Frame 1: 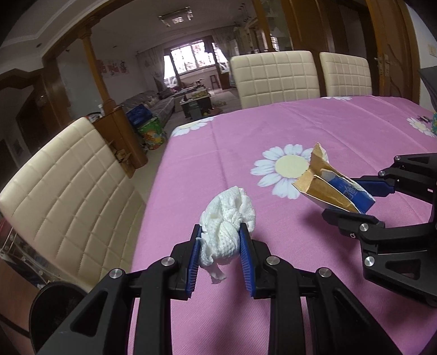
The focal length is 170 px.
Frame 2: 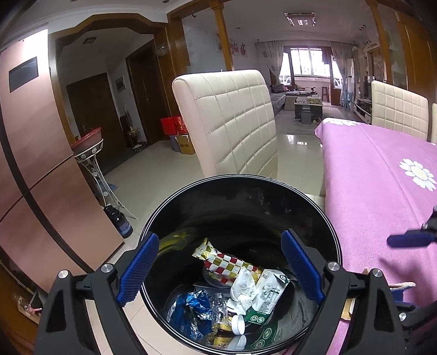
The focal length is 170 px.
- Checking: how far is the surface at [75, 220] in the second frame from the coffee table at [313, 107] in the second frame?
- 3.653 m
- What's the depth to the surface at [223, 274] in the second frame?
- 0.261 m
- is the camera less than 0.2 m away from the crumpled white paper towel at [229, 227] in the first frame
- Yes
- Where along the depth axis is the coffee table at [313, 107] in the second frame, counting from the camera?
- 2.706 m
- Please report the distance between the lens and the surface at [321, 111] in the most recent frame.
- 2.702 m
